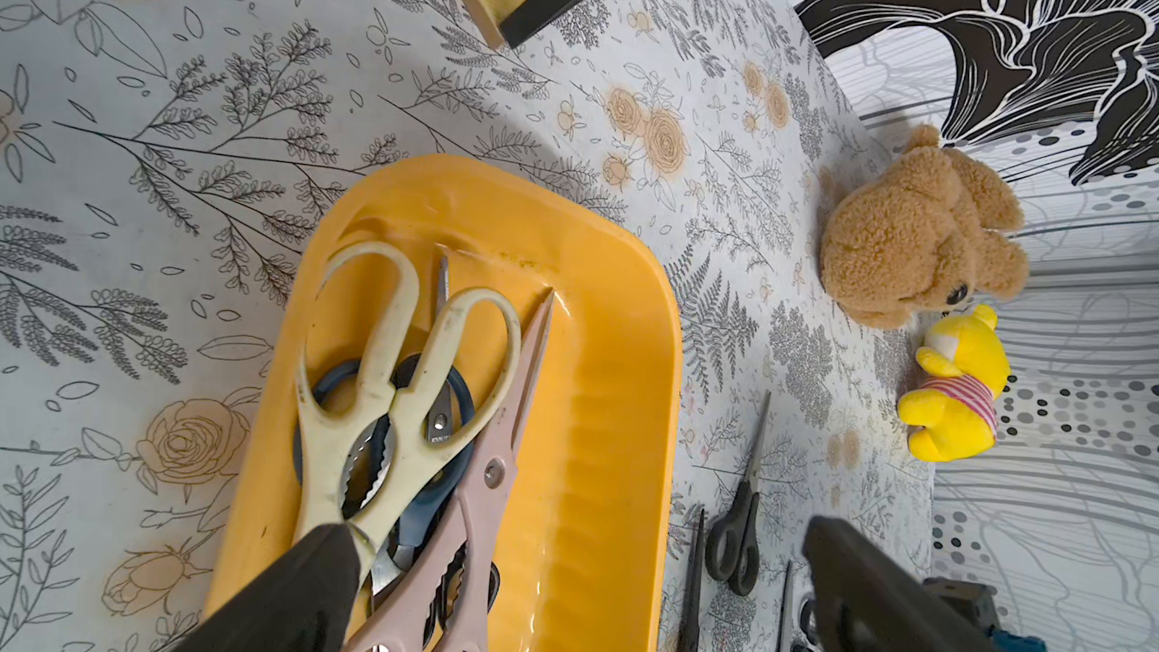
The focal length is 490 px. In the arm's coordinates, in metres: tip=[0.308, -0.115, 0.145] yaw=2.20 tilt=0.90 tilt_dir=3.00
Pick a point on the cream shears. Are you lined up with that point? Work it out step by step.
Cream shears: at (416, 431)
Spot straight below the gripper: (369, 443)
Error right in the picture ~ 0.014 m
Error up in the picture ~ 0.004 m
Picture right, in the arm's axes = (cos(yaw), sin(yaw)) = (cos(2.20), sin(2.20)) = (-0.589, 0.808)
Picture up, in the arm's axes = (-sin(yaw), cos(yaw)) = (-0.808, -0.589)
Move = error right * picture right + error up * picture up = 0.014 * (-0.589, 0.808) + 0.004 * (-0.808, -0.589) = (-0.011, 0.009) m
Target = tip + move = (0.308, -0.115) + (-0.011, 0.009) = (0.297, -0.106) m
Length of the move = sqrt((-0.011)**2 + 0.009**2) = 0.014 m
Lined up (within 0.02 m)? 0.014 < 0.02, so yes
